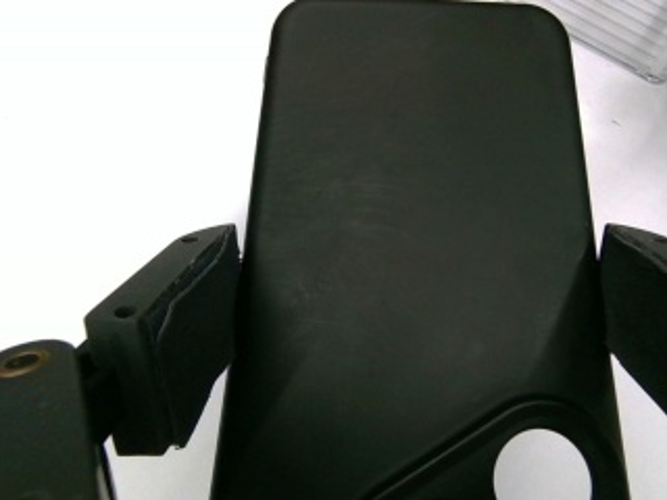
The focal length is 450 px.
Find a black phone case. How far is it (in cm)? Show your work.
Position in the image: (422, 348)
Endpoints: (244, 251), (595, 251)
Apparent span = 595 - 244 = 351 px
Real span: about 6.9 cm
Depth = focal length * real span / apparent span = 450 * 6.9 / 351 = 8.8 cm
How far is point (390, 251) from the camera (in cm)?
8.9
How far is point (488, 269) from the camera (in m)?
0.088
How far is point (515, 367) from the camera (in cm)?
8.1
